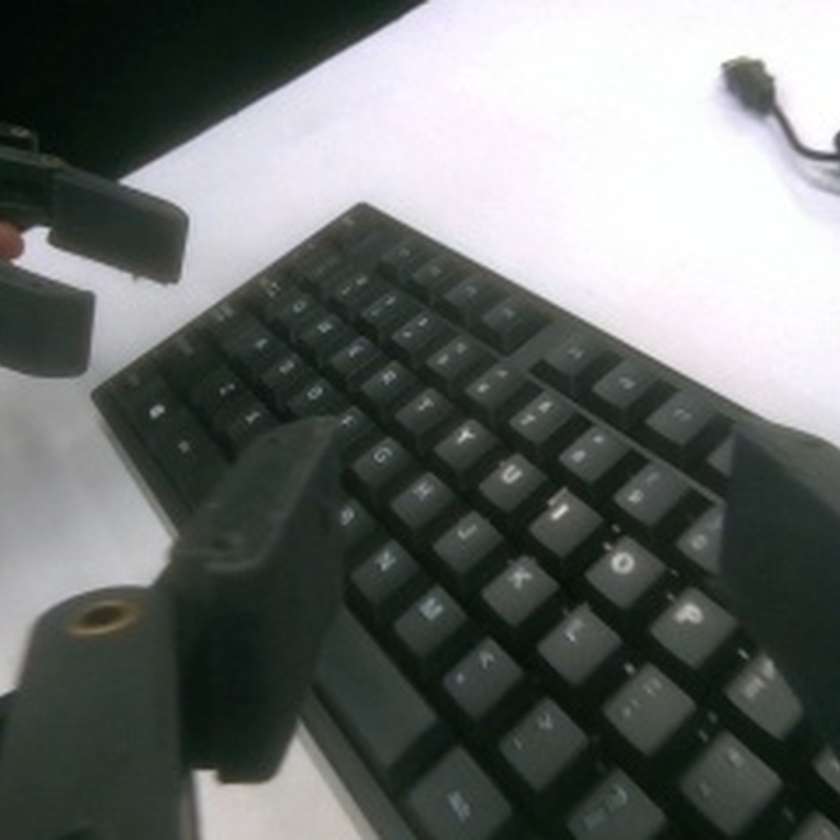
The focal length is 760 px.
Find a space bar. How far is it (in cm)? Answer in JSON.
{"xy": [390, 726], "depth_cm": 16.0}
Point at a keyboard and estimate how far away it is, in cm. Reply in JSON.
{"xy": [554, 701], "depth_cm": 15.9}
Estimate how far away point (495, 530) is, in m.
0.184
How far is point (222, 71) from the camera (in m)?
0.506
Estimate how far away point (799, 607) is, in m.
0.084
